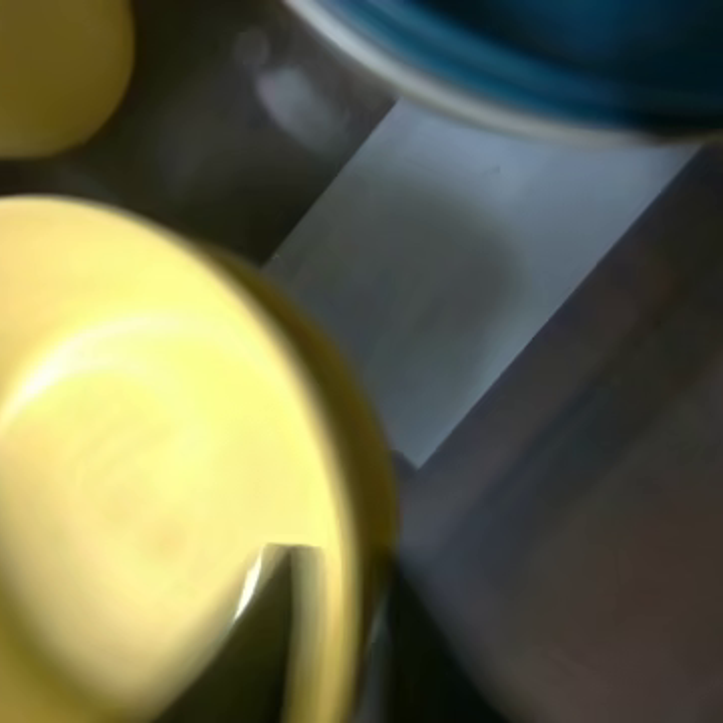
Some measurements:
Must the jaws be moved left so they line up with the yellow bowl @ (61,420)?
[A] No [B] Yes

[B] Yes

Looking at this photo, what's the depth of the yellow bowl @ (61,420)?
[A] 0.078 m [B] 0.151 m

[B] 0.151 m

